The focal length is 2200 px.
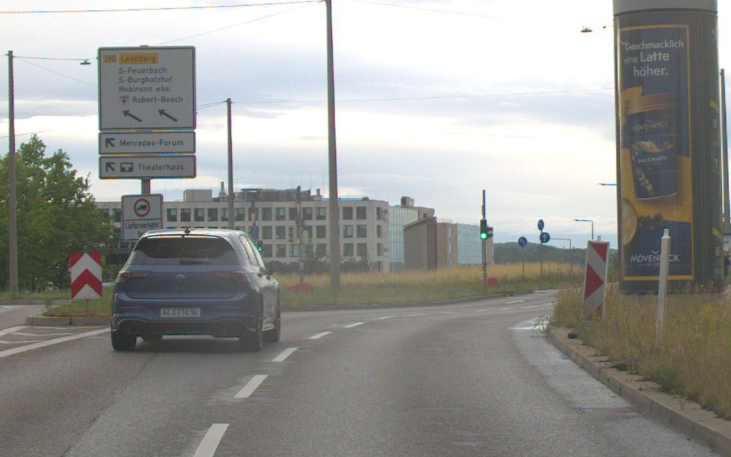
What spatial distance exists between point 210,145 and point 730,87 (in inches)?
787

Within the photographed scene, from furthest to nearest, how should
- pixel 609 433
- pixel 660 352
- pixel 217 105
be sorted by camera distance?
pixel 217 105 > pixel 660 352 > pixel 609 433

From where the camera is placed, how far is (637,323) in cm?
2518

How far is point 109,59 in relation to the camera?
48000 mm

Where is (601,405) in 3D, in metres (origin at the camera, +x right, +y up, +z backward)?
(2.04, -1.52, -19.04)

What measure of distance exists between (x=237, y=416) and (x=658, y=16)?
13.7 meters

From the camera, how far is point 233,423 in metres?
16.8

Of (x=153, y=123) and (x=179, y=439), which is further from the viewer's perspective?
(x=153, y=123)

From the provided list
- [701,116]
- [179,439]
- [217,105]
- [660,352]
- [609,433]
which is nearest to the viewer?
[179,439]

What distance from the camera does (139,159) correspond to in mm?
47946

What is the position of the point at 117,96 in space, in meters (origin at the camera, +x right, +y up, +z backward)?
(-5.35, 2.82, -47.65)

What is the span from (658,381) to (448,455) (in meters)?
5.69

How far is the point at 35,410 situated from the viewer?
713 inches

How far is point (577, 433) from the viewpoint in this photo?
16.1 metres

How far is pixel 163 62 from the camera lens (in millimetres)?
48006

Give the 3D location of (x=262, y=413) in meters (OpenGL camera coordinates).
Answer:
(-0.83, -1.48, -17.81)

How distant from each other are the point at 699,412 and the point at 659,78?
14016 mm

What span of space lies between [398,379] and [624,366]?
2.29 m

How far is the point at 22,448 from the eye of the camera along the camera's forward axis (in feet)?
49.2

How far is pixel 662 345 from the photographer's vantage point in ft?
67.8

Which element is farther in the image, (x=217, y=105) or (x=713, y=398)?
(x=217, y=105)

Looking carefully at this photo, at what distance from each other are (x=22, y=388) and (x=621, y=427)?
658 cm

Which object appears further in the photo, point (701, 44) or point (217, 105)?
point (217, 105)
